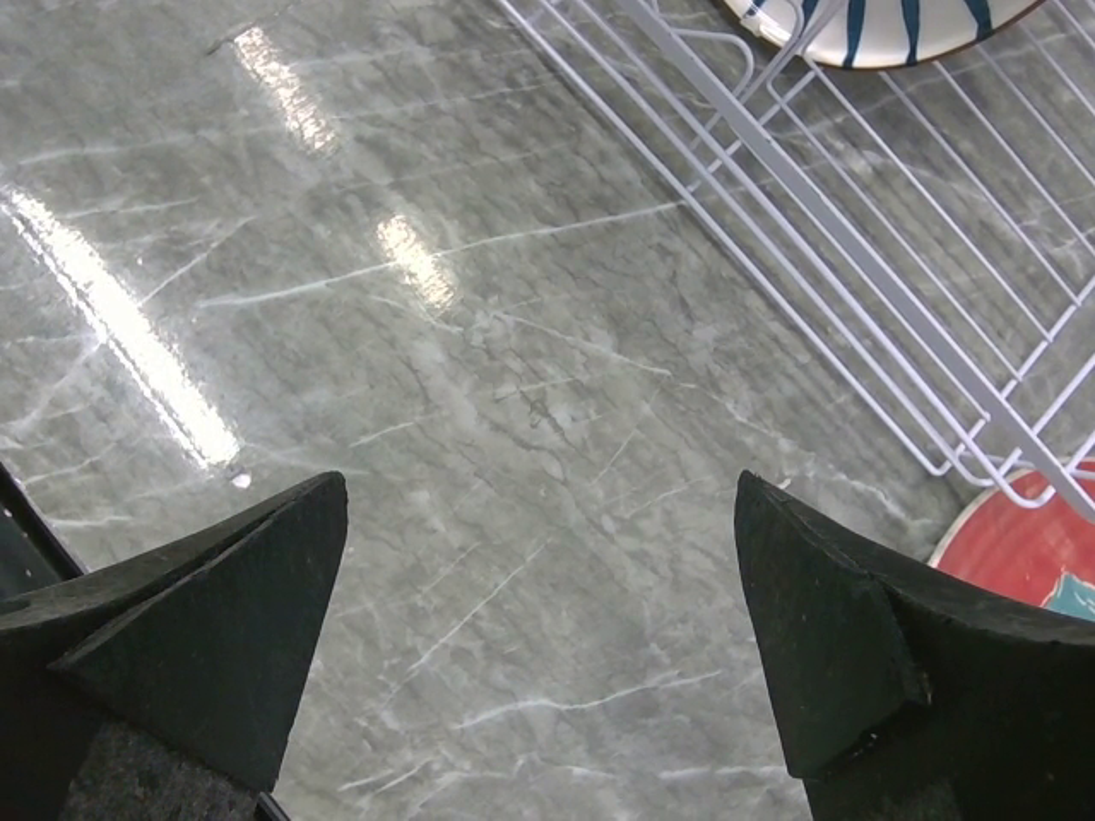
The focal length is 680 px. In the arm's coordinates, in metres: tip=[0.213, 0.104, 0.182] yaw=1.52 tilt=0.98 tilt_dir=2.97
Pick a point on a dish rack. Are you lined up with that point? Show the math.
Dish rack: pixel (911, 206)
Going straight down, the gripper lands at: (491, 481)
Gap right in the image ≈ 0.232 m
Gap up in the image ≈ 0.151 m
Image right, in the arm's axes = (cos(yaw), sin(yaw)) = (cos(1.52), sin(1.52)) = (0.051, 0.999)
Image up, in the arm's axes = (-sin(yaw), cos(yaw)) = (-0.999, 0.051)
Move = gap right * image right + gap up * image up = 0.232 * (0.051, 0.999) + 0.151 * (-0.999, 0.051) = (-0.139, 0.239) m
New position = tip + move = (0.213, 0.104) + (-0.139, 0.239) = (0.074, 0.343) m
Distance to move = sqrt((-0.139)^2 + 0.239^2) = 0.276 m
Lined up (within 0.02 m)? 0.276 >= 0.02, so no
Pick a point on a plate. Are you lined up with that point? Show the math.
Plate: pixel (873, 33)
Going straight down, the gripper lands at: (491, 481)
Gap right in the image ≈ 0.179 m
Gap up in the image ≈ 0.215 m
Image right, in the arm's axes = (cos(yaw), sin(yaw)) = (cos(1.52), sin(1.52)) = (0.051, 0.999)
Image up, in the arm's axes = (-sin(yaw), cos(yaw)) = (-0.999, 0.051)
Move = gap right * image right + gap up * image up = 0.179 * (0.051, 0.999) + 0.215 * (-0.999, 0.051) = (-0.206, 0.190) m
New position = tip + move = (0.213, 0.104) + (-0.206, 0.190) = (0.007, 0.294) m
Distance to move = sqrt((-0.206)^2 + 0.190^2) = 0.280 m
Lined up (within 0.02 m)? 0.280 >= 0.02, so no
